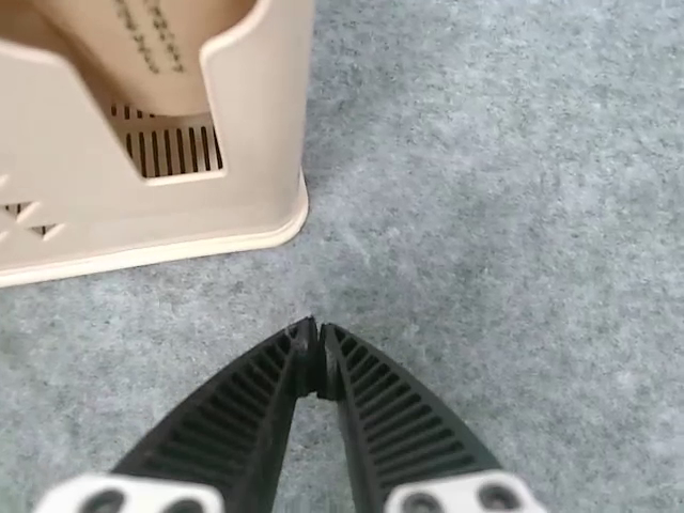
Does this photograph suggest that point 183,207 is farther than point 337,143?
No

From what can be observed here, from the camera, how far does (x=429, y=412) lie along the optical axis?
96 millimetres

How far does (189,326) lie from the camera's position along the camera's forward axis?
0.564 ft

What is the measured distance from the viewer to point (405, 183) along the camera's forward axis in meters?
0.196

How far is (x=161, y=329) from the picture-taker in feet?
0.560

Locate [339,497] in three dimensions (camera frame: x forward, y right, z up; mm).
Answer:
(157, 0, -79)

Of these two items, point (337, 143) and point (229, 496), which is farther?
point (337, 143)

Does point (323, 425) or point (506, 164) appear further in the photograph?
point (506, 164)

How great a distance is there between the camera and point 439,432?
90mm

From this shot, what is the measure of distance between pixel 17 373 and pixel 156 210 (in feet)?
0.252

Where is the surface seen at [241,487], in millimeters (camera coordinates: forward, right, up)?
(77, -15, -38)

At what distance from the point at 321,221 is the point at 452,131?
0.230 ft

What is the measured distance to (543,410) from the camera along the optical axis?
0.558 feet

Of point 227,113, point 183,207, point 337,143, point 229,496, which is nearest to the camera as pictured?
point 229,496

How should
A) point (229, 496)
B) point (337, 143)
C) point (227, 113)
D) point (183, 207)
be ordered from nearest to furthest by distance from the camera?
1. point (229, 496)
2. point (227, 113)
3. point (183, 207)
4. point (337, 143)

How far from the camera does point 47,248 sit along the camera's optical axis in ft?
0.512

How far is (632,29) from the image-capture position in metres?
0.234

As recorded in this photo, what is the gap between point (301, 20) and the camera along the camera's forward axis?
3.78 inches

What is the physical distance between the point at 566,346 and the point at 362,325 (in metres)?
0.075

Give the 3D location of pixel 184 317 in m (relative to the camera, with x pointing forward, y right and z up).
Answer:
(0.173, -0.055, -0.024)

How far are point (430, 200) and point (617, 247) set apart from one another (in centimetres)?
7.6

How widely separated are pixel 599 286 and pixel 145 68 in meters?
0.172
